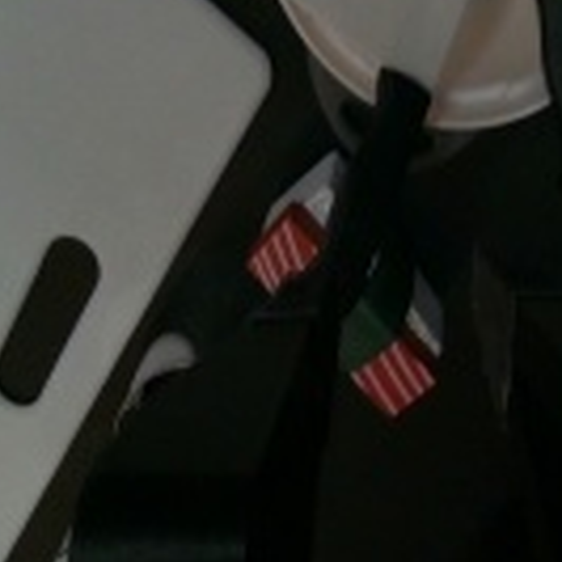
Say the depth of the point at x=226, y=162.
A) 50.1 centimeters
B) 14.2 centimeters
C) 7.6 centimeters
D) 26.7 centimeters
D
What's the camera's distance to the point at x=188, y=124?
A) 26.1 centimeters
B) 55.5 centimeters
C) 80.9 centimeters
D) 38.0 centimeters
A
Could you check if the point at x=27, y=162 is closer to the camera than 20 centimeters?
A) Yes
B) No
B
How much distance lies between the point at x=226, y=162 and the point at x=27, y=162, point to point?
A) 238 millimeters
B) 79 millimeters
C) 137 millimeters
B
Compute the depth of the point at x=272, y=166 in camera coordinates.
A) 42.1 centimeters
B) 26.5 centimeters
B
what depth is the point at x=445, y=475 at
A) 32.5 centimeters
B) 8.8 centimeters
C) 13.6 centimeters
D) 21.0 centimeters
A
